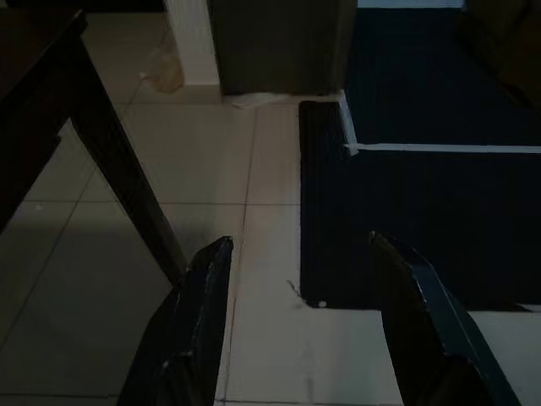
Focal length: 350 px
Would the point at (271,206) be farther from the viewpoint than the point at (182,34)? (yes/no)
no
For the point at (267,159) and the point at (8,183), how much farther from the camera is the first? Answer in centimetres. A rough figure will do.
86 centimetres
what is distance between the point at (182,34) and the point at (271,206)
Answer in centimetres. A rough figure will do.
69 centimetres
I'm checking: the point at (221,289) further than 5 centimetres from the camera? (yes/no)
yes
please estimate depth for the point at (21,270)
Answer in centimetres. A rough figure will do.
88 centimetres
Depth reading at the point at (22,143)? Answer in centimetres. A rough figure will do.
29 centimetres
